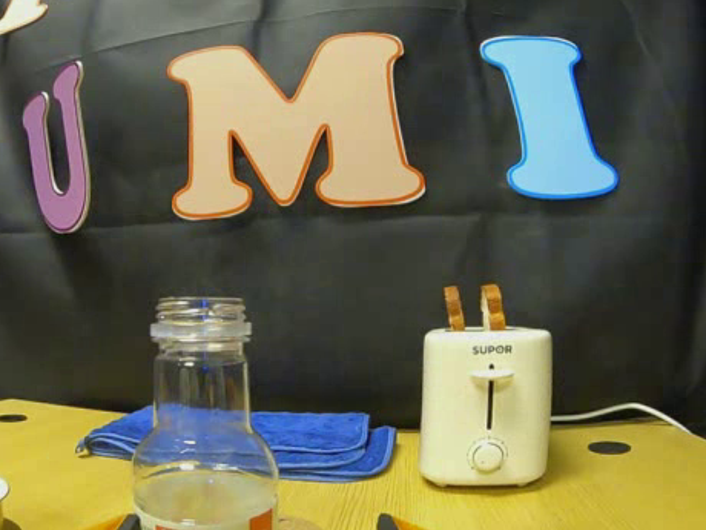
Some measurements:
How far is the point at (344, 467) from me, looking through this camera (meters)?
0.458 m

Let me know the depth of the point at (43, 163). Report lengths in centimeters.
76.1 cm

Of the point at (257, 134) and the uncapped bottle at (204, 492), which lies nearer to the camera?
the uncapped bottle at (204, 492)

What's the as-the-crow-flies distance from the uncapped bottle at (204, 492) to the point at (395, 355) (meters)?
0.520 m

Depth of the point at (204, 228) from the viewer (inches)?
27.9 in

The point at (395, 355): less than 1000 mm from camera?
yes

